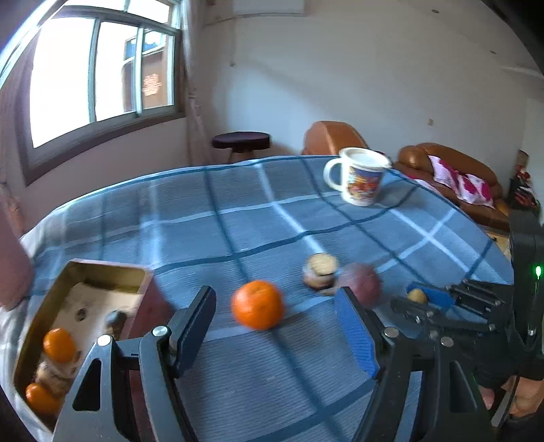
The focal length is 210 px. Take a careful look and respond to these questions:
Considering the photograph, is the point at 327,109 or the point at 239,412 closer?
the point at 239,412

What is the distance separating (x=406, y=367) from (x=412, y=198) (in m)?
0.410

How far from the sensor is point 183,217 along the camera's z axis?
318 mm

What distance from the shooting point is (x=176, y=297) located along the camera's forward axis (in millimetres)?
201

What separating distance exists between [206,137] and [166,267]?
7.743ft

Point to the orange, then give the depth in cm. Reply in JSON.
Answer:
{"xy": [257, 304], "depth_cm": 16.8}

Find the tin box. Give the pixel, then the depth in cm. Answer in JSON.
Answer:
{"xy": [99, 272], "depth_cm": 18.0}

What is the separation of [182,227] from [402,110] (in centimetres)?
276.3

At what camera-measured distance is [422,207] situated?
1.101ft

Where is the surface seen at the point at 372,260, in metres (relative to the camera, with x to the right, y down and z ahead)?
(0.135, 0.035, 0.263)

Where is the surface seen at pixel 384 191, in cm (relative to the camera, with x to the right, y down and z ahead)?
(24.5, -9.5, 41.2)

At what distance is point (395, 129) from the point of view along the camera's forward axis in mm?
2027

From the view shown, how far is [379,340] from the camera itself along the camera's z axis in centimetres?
7.0

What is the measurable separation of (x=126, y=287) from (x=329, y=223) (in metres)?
0.310

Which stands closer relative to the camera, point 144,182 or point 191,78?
point 144,182

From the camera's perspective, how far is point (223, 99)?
2.070 meters

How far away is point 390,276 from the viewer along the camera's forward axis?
0.237 m

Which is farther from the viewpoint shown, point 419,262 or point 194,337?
point 419,262

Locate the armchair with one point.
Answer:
[471,166]

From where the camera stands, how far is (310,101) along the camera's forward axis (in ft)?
6.606
